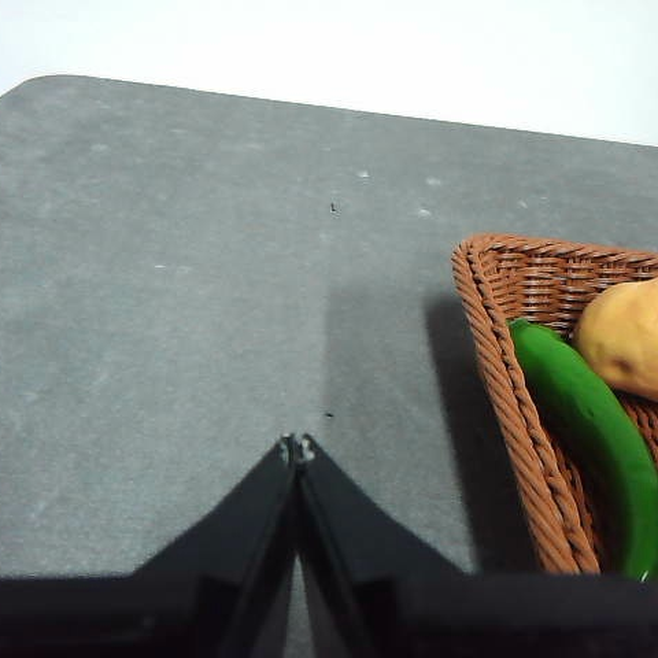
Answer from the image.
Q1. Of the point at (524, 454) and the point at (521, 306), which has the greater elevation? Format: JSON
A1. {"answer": "point at (524, 454)"}

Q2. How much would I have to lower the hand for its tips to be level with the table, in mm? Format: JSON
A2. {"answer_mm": 117}

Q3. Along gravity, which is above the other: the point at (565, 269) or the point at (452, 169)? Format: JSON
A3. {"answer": "point at (565, 269)"}

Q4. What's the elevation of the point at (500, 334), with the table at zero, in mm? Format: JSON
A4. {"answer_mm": 63}

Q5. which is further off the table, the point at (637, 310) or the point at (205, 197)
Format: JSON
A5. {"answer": "point at (637, 310)"}

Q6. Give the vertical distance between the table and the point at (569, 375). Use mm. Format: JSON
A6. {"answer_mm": 41}

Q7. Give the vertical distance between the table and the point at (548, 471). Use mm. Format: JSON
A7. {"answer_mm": 55}

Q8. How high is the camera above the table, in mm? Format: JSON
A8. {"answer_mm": 213}

